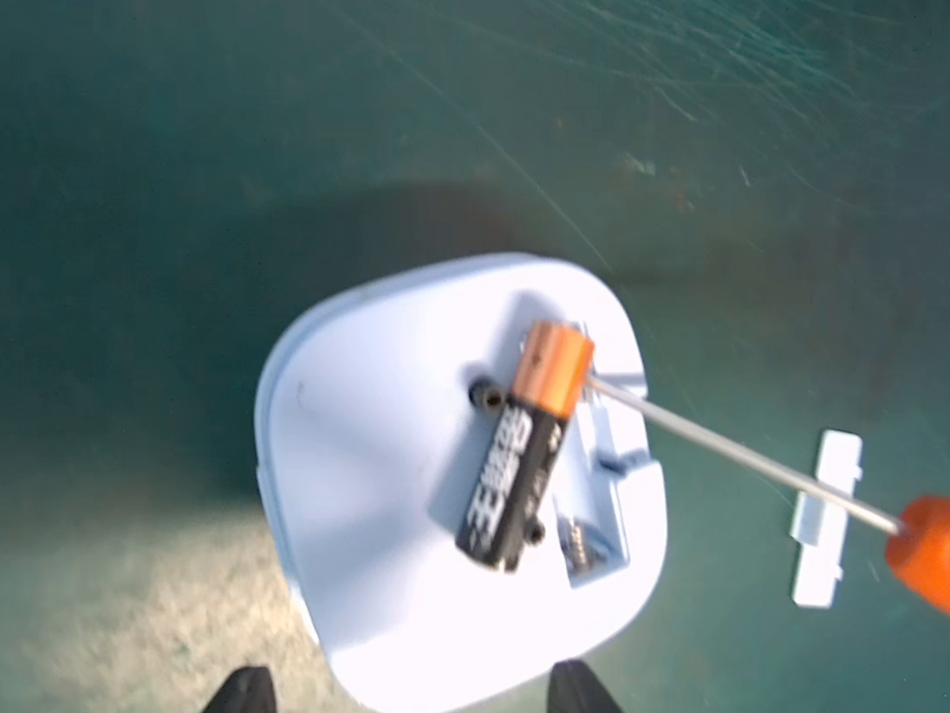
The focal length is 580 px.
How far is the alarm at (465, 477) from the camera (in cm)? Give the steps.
Actual span ≈ 9.2 cm
Edges: (404, 271), (526, 681)
Apparent span = √((526 − 404)² + (681 − 271)²) = 428 px
Distance = focal length × actual span / apparent span = 580 × 9.2 / 428 = 12.5 cm
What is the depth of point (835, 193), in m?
0.195
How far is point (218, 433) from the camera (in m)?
0.150
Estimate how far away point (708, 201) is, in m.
0.183
